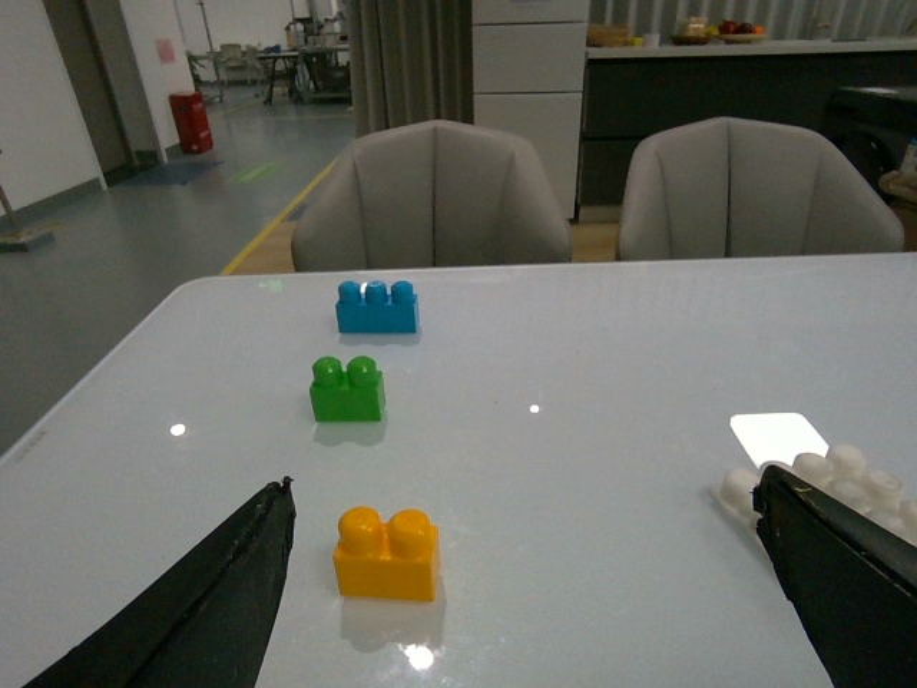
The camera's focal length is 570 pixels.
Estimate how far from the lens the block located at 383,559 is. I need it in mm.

357 mm

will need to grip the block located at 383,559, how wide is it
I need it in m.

0.065 m

